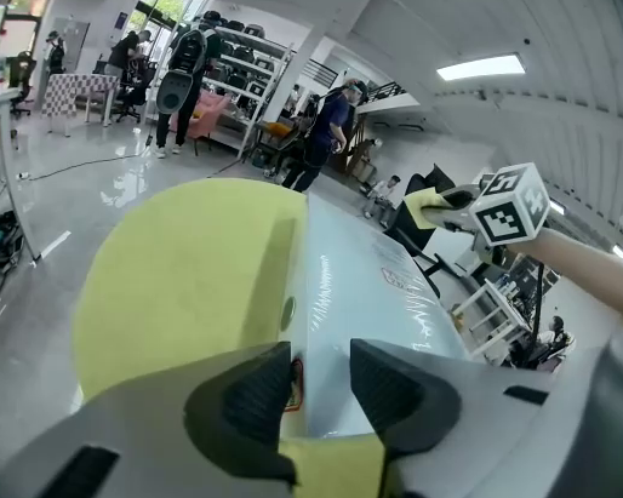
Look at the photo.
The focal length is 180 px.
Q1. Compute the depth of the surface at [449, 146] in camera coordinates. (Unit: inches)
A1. Looks like 129.0 in.

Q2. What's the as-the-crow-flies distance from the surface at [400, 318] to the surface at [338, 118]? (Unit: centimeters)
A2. ~203.2 cm

